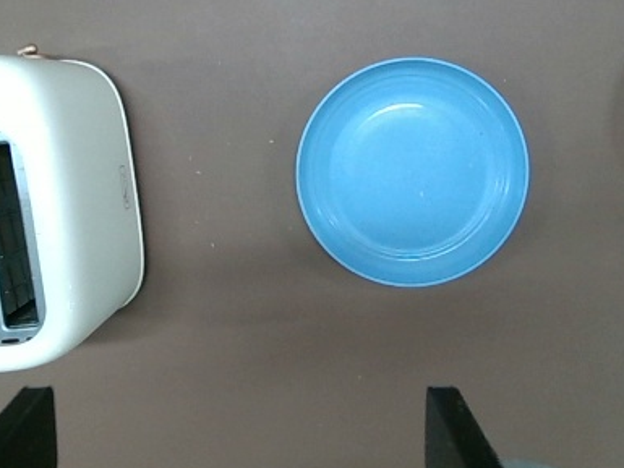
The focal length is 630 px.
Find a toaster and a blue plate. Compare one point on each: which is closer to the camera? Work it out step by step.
Toaster: pixel (29, 131), depth ≈ 41.7 cm
Blue plate: pixel (412, 167), depth ≈ 55.2 cm
Depths: 41.7 < 55.2
Answer: toaster
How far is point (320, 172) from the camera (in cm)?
55.5
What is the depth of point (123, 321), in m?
0.591
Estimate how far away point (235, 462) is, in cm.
59.7
